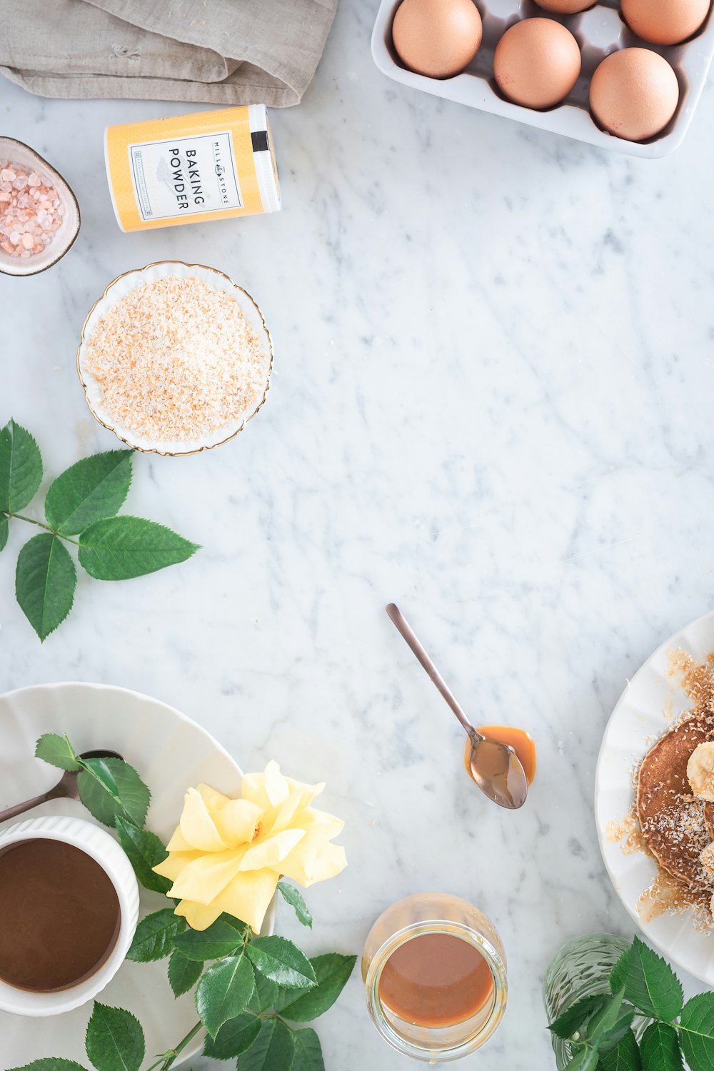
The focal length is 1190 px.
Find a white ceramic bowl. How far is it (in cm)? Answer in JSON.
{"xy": [116, 297], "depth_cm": 64.9}
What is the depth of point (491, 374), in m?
0.668
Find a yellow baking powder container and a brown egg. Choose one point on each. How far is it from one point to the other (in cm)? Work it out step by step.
Yellow baking powder container: pixel (192, 168), depth: about 62.3 cm
Brown egg: pixel (634, 93), depth: about 59.1 cm
Gap in the image plane: about 22.6 cm
Depth gap = 62.3 - 59.1 = 3.2 cm
Distance = sqrt(gap in the image plane^2 + depth gap^2) = sqrt(22.6^2 + 3.2^2) = 22.8 cm
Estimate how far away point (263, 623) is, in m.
0.672
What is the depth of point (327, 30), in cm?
64.9
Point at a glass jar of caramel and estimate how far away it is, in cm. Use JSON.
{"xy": [435, 977], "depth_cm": 63.0}
